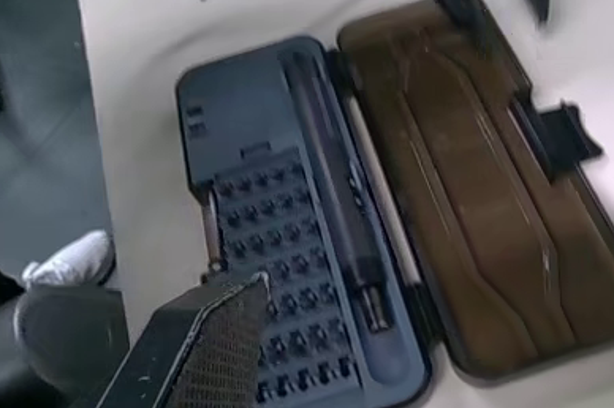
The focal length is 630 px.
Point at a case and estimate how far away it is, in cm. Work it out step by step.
Location: (534, 280)
Edge pixels: (210, 266), (594, 145)
Apparent size = sqrt((594 - 210)**2 + (266 - 145)**2) = 403 px
True size ~ 17.8 cm
Distance from the camera = focal length * true size / apparent size = 630 * 17.8 / 403 = 27.8 cm
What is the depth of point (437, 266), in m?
0.26
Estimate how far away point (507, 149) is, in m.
0.29
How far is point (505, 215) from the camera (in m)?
0.27
